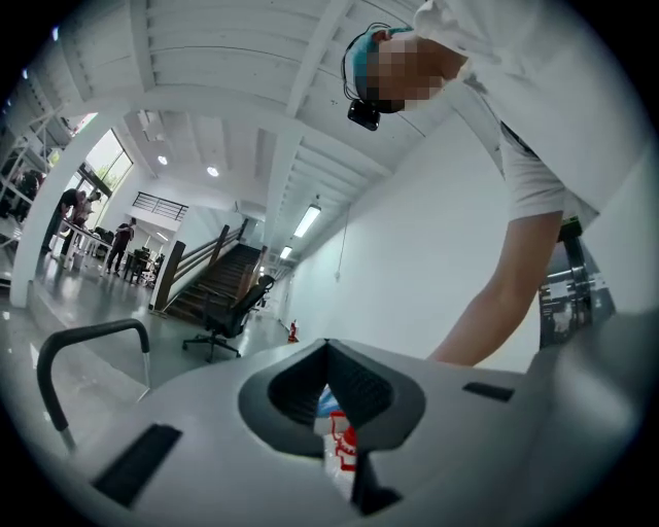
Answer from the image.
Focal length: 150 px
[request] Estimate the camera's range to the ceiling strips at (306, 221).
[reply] about 2.58 metres
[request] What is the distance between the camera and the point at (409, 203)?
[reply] about 1.25 metres
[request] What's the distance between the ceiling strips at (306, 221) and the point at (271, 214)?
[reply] about 0.85 metres
